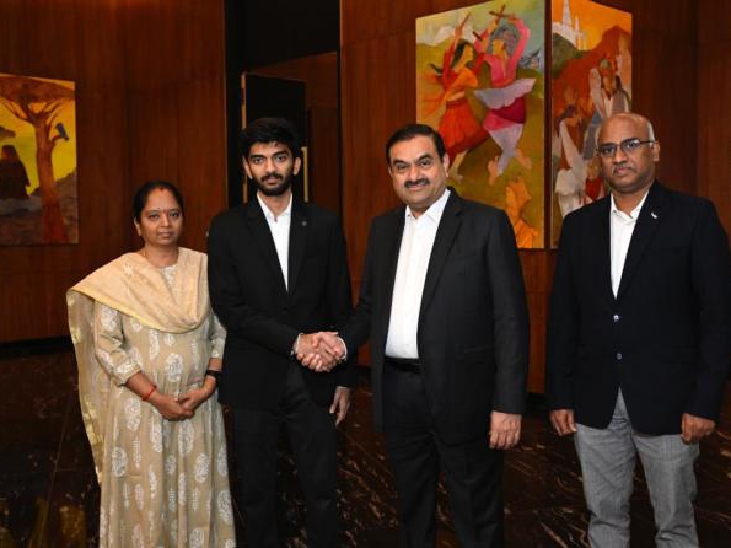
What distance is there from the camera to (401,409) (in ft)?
8.31

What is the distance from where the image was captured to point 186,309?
2907mm

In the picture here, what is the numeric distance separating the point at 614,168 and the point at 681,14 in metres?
6.09

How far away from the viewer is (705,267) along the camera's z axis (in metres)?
2.25

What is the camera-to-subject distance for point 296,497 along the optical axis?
13.0ft

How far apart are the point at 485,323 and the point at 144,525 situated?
1.50m

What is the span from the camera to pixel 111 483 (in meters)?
2.88

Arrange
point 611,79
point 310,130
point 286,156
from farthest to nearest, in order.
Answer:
point 310,130 → point 611,79 → point 286,156

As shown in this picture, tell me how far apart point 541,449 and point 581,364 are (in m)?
2.46

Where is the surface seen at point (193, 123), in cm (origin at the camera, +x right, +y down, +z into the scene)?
(-215, -188, 959)

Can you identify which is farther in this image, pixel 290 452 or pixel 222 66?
pixel 222 66

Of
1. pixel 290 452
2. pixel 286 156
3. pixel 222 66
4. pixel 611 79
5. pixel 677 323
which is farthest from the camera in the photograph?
pixel 222 66

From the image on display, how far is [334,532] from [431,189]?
4.27ft

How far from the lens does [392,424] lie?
2.56 metres

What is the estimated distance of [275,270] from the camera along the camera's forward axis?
278cm

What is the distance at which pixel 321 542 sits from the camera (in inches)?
109

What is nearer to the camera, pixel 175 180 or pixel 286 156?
pixel 286 156

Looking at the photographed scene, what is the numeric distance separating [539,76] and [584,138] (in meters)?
0.63

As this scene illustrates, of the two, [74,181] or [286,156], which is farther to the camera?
[74,181]

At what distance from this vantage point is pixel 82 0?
32.7 feet

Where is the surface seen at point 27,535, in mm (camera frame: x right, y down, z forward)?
(-1542, 1191, 3517)

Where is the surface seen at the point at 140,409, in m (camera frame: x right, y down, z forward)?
(-0.85, 0.51, 2.90)

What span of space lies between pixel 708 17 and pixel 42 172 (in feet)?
26.1
